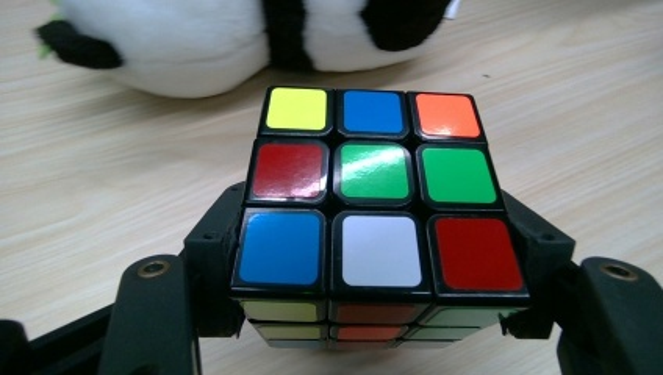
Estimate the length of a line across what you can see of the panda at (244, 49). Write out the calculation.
True size ≈ 19.1 cm
Opposite edges: (52, 49), (421, 49)
Size in the image = 421 - 52 = 369 px
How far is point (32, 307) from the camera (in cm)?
14.2
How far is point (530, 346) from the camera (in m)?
0.129
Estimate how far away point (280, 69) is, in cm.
23.4
